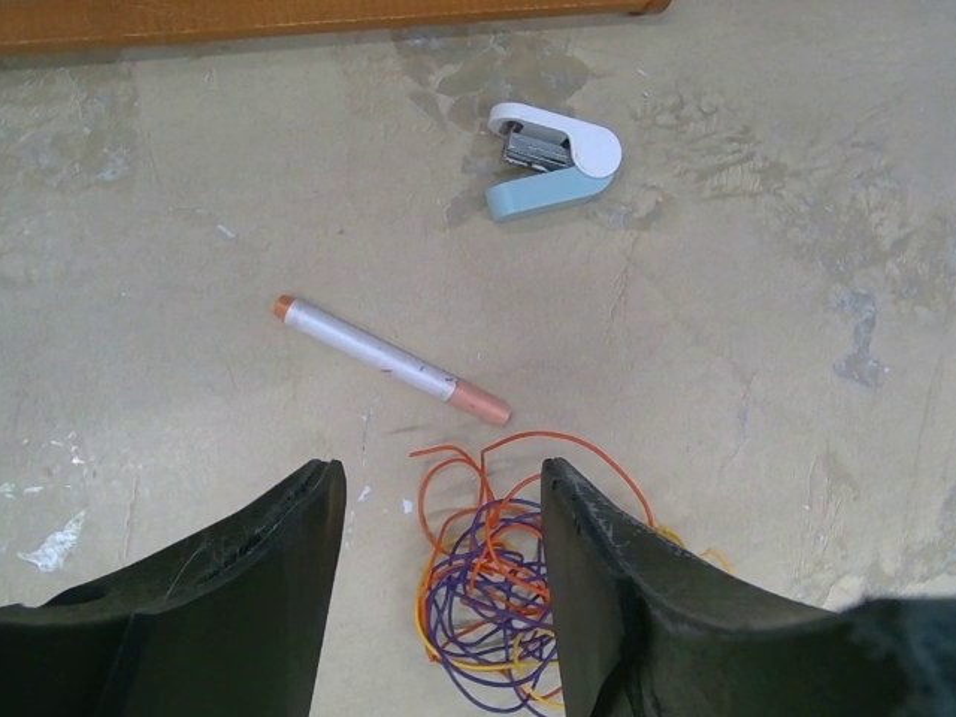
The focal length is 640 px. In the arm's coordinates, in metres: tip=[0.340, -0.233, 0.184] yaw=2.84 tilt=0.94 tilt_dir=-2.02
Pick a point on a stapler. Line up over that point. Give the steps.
Stapler: pixel (568, 148)
Where the gripper would land: (386, 448)
Error right in the picture ≈ 0.084 m
Error up in the picture ≈ 0.147 m
Picture right, in the arm's axes = (cos(yaw), sin(yaw)) = (cos(2.84), sin(2.84)) = (-0.955, 0.297)
Picture up, in the arm's axes = (-sin(yaw), cos(yaw)) = (-0.297, -0.955)
Move = error right · picture right + error up · picture up = 0.084 · (-0.955, 0.297) + 0.147 · (-0.297, -0.955) = (-0.124, -0.115) m
New position = tip + move = (0.340, -0.233) + (-0.124, -0.115) = (0.216, -0.348) m
Length of the move = √((-0.124)² + (-0.115)²) = 0.169 m
Lined up already (within 0.02 m)? 0.169 ≥ 0.02, so no
